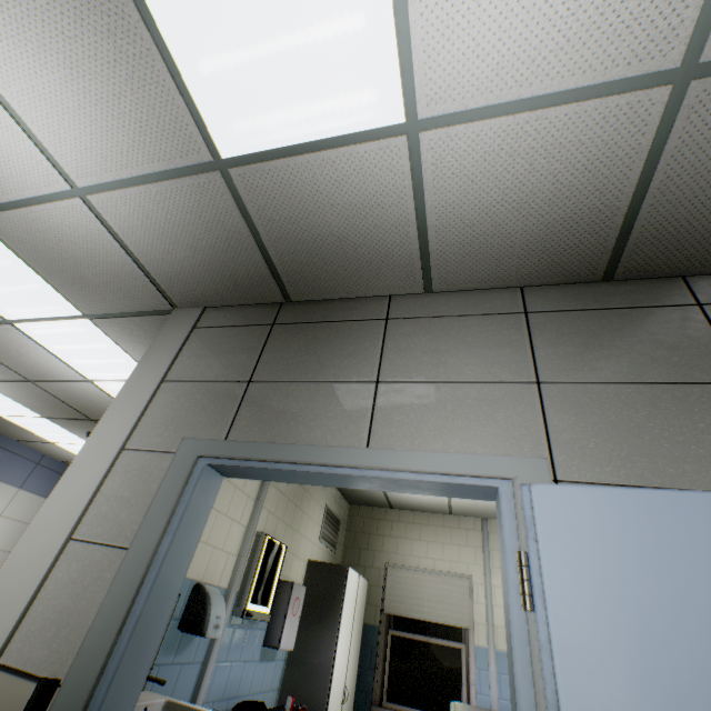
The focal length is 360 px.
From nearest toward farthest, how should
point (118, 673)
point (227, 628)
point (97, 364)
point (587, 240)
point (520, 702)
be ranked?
point (520, 702)
point (118, 673)
point (587, 240)
point (227, 628)
point (97, 364)

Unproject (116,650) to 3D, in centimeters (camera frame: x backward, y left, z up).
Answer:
(-144, 97, -120)

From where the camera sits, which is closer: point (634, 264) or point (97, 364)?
point (634, 264)

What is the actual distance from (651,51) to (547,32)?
0.38 meters

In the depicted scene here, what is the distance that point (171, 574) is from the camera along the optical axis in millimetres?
1670

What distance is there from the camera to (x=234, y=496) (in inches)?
128

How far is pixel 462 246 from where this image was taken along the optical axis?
2014 mm

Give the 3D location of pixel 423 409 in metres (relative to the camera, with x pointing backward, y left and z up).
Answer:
(-1.81, -0.35, -0.27)

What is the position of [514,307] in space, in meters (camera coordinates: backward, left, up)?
(-2.10, -0.94, 0.29)

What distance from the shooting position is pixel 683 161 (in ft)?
5.00

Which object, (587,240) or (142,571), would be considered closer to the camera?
(142,571)

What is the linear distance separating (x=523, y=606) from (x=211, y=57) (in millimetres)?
2444

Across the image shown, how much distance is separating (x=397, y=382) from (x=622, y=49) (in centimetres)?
160

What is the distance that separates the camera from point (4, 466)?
21.8 feet

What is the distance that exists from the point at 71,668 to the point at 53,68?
8.50 ft

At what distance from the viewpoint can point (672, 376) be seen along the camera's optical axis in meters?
1.63

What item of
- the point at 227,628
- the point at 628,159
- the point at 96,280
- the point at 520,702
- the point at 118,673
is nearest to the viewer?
the point at 520,702

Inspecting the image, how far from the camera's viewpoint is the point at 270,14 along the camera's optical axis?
1368mm

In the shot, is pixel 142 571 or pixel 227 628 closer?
pixel 142 571

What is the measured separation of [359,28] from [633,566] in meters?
2.13

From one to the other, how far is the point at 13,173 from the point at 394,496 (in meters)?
5.62

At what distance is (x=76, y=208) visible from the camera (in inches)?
88.3

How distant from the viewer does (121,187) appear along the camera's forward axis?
2.09 metres
